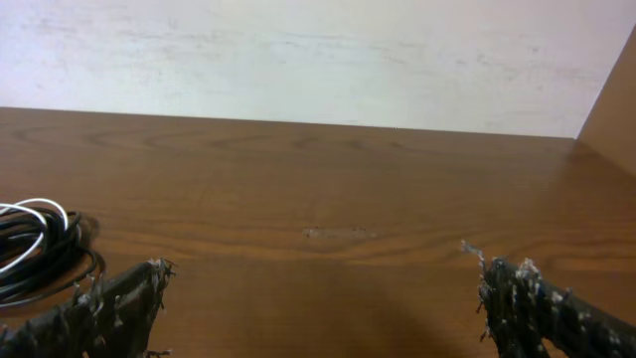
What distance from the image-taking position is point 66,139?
1.644 ft

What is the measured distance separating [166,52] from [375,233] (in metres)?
0.46

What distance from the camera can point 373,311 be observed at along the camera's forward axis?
27.7cm

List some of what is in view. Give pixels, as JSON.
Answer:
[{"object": "cables", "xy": [35, 248]}]

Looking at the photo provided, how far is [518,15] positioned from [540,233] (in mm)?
368

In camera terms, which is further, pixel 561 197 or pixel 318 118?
pixel 318 118

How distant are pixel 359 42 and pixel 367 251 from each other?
0.37m

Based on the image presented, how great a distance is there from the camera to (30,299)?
26.3cm

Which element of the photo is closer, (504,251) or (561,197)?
(504,251)

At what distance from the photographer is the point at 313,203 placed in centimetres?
40.3

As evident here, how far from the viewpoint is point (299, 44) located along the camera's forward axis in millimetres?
541

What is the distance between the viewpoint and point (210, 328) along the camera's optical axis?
10.04 inches

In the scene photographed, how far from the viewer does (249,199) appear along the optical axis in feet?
1.32

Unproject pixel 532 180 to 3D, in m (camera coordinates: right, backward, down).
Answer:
(0.329, -0.485, 0.005)

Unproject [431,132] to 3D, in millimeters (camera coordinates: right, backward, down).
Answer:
(222, -612, -85)

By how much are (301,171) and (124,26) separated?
37.9 cm

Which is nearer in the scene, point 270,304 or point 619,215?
point 270,304

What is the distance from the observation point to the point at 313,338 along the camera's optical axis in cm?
25.3
